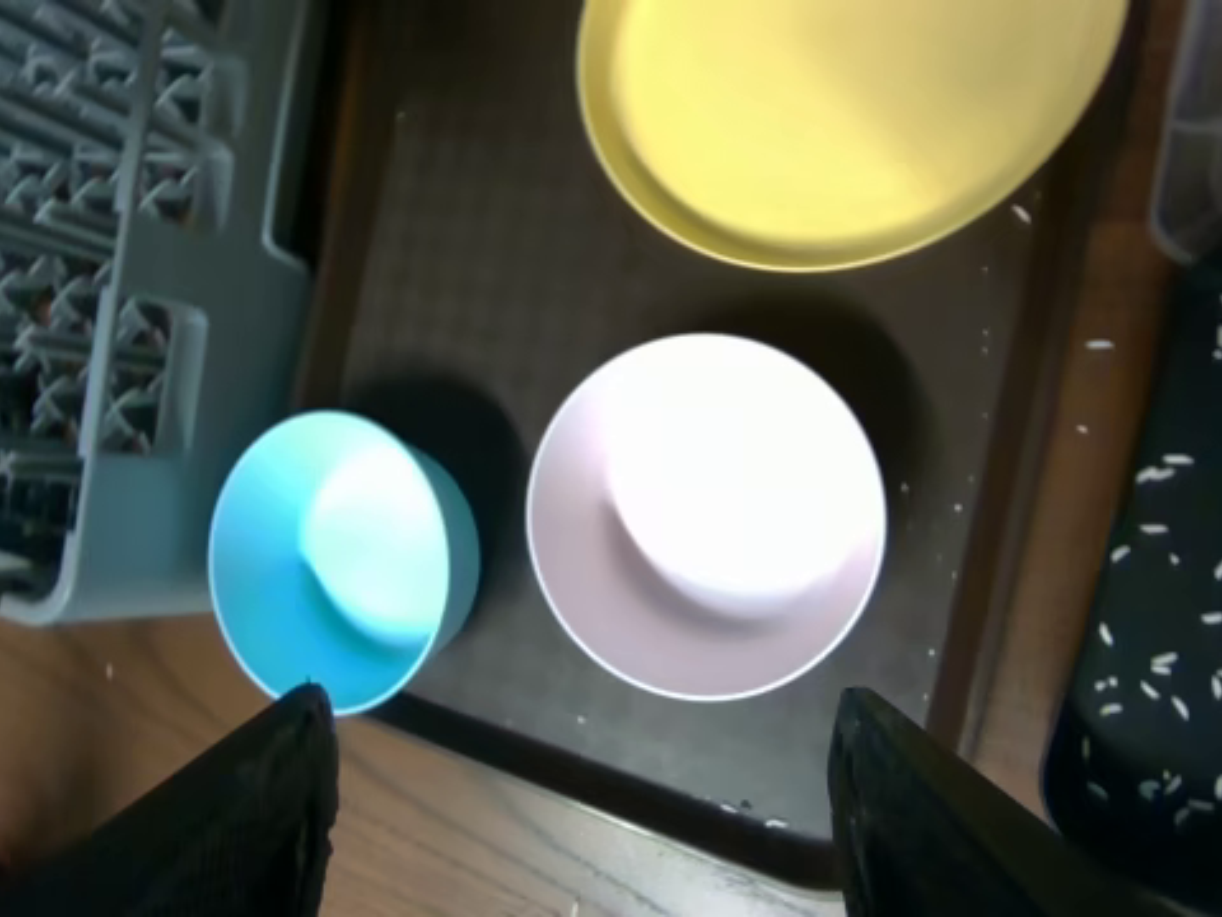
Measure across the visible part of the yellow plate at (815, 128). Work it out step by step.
Physical size ≈ 16.5 cm
Opposite edges: (589, 135), (1065, 135)
Size in pixels = 1065 - 589 = 476 px
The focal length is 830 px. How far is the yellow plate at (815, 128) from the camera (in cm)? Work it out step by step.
Distance = focal length × physical size / size in pixels = 830 × 16.5 / 476 = 28.8 cm
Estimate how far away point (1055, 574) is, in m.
0.27
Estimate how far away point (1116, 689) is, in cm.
26.2
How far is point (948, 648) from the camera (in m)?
0.28
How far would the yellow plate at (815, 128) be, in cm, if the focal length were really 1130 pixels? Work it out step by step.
Distance = focal length × physical size / size in pixels = 1130 × 16.5 / 476 = 39.2 cm
